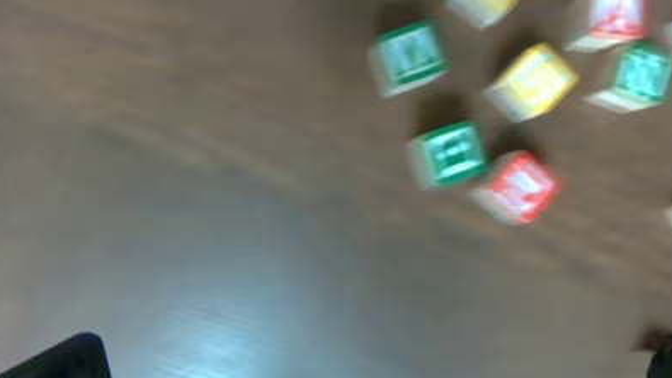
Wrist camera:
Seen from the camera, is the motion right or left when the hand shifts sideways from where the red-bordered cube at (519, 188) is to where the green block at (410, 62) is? left
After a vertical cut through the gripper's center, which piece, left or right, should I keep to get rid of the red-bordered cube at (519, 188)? left
